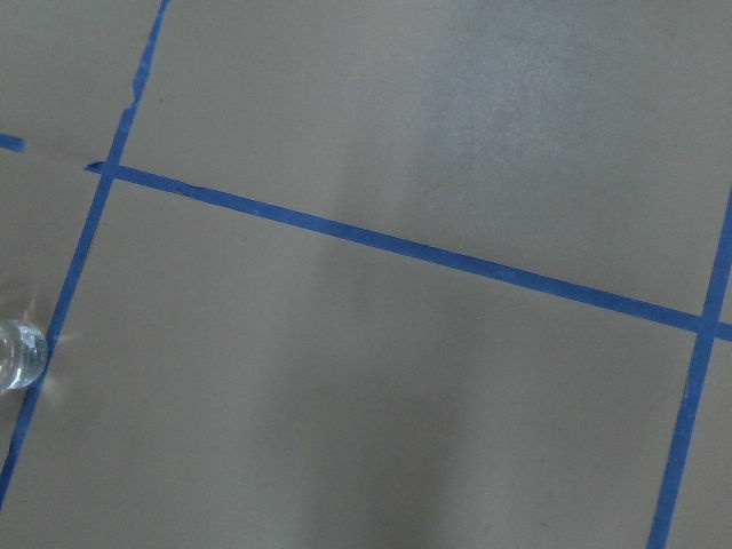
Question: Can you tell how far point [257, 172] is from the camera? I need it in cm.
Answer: Measured from the camera, point [257, 172] is 36 cm away.

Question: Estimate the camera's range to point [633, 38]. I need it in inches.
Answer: Point [633, 38] sits 13 in from the camera.

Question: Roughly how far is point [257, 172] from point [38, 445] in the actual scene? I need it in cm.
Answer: Taking depth into account, point [257, 172] and point [38, 445] are 24 cm apart.

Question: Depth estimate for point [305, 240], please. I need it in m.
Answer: Point [305, 240] lies at roughly 0.35 m from the camera.

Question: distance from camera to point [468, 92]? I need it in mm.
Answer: Point [468, 92] lies at roughly 348 mm from the camera.

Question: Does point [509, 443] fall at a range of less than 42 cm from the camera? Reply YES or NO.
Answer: YES

